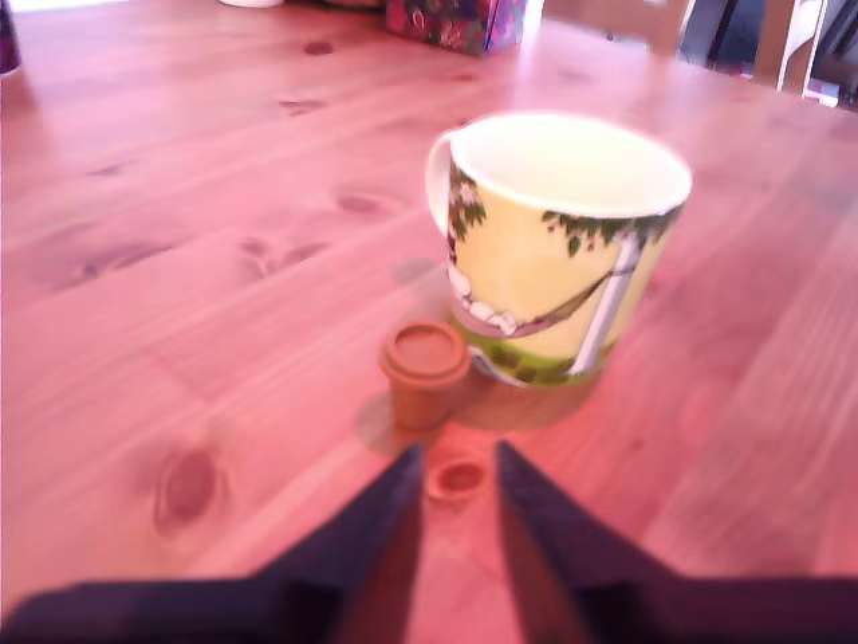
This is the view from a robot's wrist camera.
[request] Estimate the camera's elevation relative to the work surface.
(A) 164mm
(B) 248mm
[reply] A
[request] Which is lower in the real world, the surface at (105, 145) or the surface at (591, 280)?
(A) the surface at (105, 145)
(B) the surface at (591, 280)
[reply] A
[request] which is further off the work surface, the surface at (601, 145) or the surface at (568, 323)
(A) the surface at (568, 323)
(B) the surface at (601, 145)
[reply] B
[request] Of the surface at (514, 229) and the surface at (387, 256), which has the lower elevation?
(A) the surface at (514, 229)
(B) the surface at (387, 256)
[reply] B
